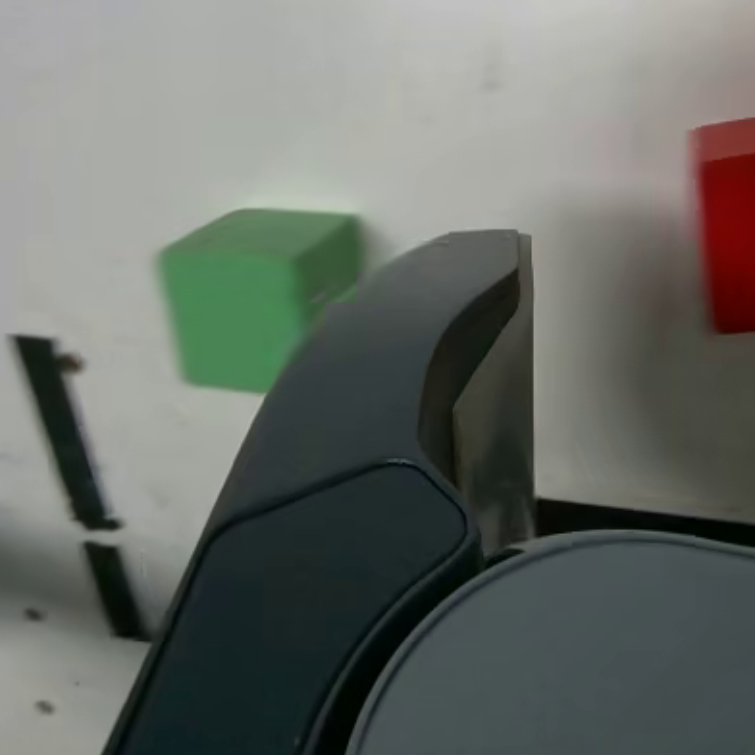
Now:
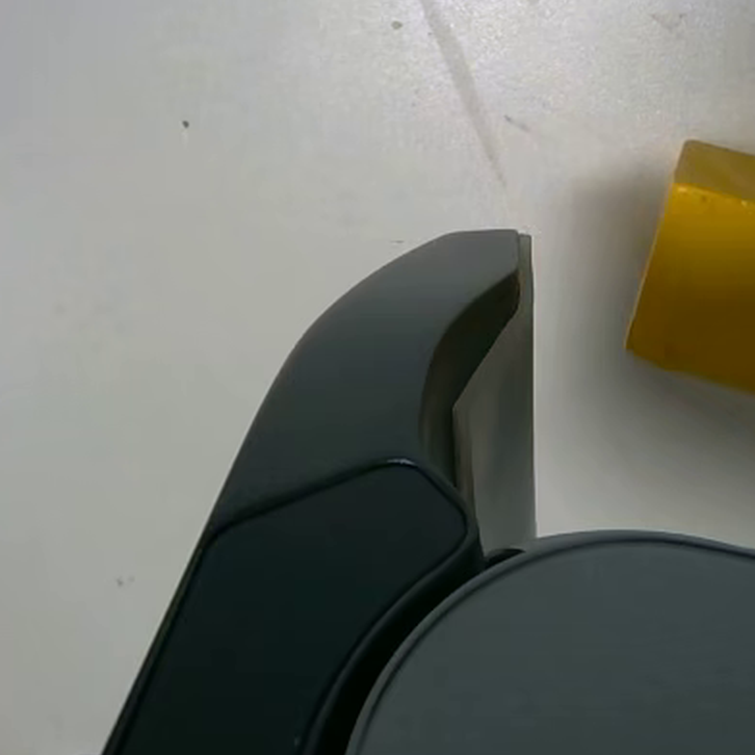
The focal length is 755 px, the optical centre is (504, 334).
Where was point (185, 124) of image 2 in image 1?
out of view
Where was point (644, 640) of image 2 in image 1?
on the gripper
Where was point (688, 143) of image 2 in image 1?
moved
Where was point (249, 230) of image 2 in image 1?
out of view
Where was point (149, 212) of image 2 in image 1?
out of view
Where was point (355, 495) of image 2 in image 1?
on the gripper
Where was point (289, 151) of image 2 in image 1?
out of view
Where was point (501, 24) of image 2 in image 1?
out of view
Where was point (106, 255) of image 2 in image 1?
out of view
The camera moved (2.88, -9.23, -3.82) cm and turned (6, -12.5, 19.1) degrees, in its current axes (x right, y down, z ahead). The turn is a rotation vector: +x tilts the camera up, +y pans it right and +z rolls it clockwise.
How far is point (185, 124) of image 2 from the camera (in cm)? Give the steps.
Same point in image 1: out of view, so can't triangulate
Depth ~ 20.8 cm
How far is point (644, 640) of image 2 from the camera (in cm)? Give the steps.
Same point in image 1: it moves with the camera, so can't triangulate
Depth ~ 5.7 cm
